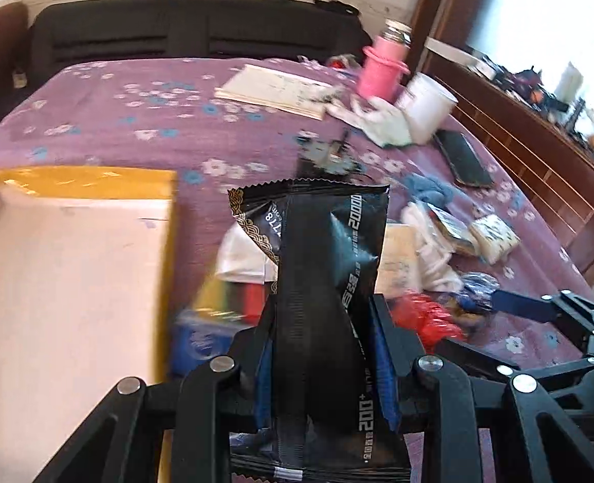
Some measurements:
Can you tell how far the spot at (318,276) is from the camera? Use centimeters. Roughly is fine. 11 centimeters
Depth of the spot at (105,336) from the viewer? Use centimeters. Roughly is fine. 19 centimeters
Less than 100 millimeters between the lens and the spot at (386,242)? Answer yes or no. No
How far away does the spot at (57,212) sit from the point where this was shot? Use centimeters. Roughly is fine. 25 centimeters
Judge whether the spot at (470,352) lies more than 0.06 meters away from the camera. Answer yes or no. Yes
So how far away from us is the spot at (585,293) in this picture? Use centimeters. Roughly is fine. 31 centimeters
